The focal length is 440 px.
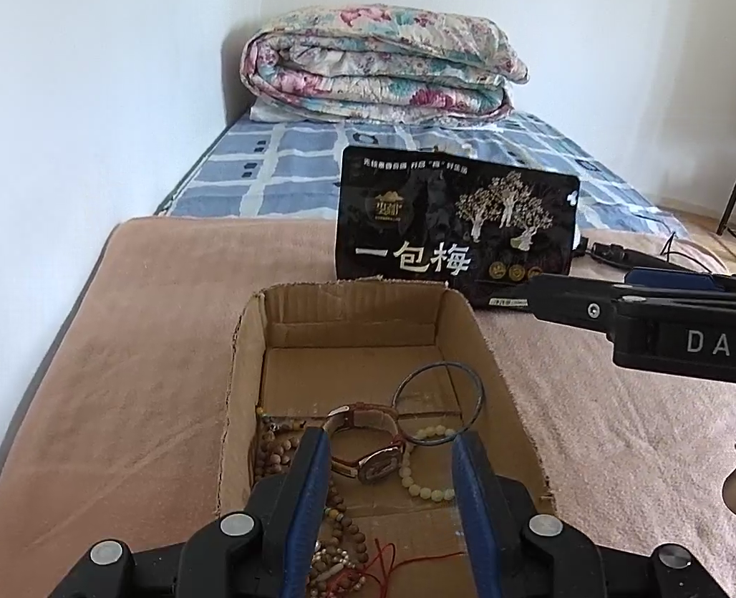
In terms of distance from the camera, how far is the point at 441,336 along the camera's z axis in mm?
381

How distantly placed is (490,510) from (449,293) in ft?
0.943

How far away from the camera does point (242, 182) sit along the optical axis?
2.389ft

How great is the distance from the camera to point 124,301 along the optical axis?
413 mm

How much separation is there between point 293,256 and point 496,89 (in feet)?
2.874

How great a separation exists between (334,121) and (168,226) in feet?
2.227

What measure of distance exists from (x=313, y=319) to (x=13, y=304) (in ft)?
0.926

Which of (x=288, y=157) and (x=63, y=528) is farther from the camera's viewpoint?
(x=288, y=157)

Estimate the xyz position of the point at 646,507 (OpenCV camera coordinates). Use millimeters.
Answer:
(211, 155, 258)

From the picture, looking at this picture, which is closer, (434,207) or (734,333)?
(734,333)

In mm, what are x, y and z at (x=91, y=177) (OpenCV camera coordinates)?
(-329, -148, 437)

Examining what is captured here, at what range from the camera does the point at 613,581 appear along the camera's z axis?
0.060 meters

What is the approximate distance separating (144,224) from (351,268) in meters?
0.296

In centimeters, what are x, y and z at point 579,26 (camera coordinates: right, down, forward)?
(79.8, -108.0, 133.2)

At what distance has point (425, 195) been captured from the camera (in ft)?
1.325

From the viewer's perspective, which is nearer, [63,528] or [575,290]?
[575,290]

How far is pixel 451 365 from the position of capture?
0.353 meters

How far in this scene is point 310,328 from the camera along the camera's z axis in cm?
37.1

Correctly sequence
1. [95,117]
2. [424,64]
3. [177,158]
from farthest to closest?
[424,64], [177,158], [95,117]

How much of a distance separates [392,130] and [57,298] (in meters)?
0.877

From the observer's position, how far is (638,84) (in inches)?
57.48

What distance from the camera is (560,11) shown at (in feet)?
4.270

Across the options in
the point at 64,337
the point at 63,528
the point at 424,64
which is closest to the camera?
the point at 63,528
